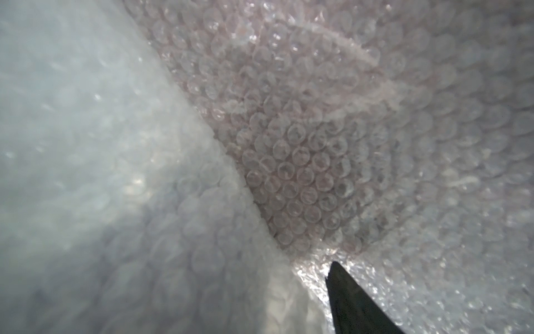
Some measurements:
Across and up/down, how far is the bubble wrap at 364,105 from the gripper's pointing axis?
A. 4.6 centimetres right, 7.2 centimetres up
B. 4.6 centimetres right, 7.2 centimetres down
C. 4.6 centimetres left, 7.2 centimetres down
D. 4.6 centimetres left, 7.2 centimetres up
A

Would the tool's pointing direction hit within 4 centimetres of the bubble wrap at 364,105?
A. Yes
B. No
B

